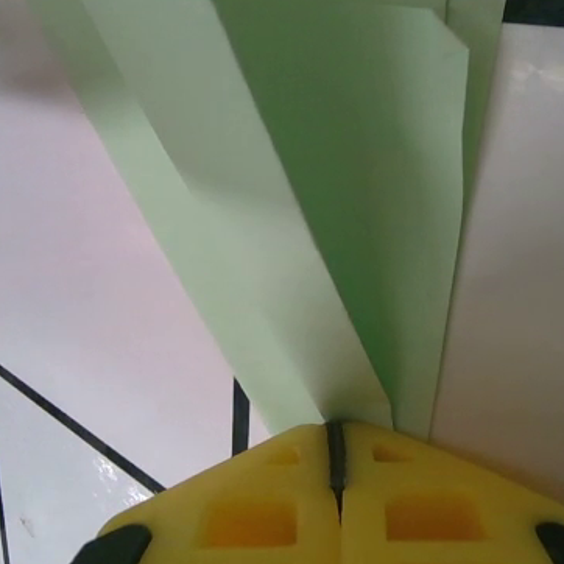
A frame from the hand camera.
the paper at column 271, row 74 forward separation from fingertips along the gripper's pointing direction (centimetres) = 0.7
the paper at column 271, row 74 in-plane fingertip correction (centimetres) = left by 0.9; up by 5.6
